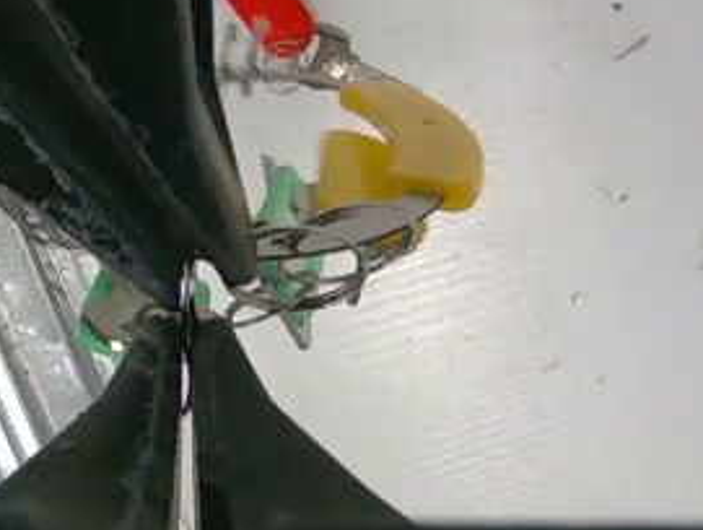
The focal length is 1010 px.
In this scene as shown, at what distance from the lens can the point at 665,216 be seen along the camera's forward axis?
41.0cm

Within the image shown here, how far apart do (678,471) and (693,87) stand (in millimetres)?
156

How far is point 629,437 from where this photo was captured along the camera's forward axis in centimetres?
43.4

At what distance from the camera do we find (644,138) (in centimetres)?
40.2

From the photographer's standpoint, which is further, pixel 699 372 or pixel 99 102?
pixel 699 372

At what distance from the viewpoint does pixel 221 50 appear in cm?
38.9

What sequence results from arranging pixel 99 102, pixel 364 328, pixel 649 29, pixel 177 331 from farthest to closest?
pixel 364 328 > pixel 649 29 > pixel 177 331 > pixel 99 102

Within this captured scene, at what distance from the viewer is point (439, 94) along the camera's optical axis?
396mm

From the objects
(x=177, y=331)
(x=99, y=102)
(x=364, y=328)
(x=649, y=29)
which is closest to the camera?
(x=99, y=102)

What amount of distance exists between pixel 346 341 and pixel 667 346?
127 millimetres

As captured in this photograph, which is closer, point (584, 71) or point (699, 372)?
point (584, 71)

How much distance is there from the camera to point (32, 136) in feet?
0.323

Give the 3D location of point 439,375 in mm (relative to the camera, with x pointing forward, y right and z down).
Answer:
(426, 35, 45)

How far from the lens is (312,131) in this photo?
0.397m

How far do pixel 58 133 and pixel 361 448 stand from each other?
13.64 inches

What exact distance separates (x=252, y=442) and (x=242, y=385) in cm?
1.8

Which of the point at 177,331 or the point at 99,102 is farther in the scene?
the point at 177,331

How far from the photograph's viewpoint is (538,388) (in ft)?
1.402

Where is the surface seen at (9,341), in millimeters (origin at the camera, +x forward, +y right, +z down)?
(420, -147, 33)

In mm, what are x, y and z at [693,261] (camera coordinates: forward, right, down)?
(415, 131, -2)

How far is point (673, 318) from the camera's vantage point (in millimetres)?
421

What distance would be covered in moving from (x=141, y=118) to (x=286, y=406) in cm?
33.4

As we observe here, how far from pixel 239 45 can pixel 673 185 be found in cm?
17.5
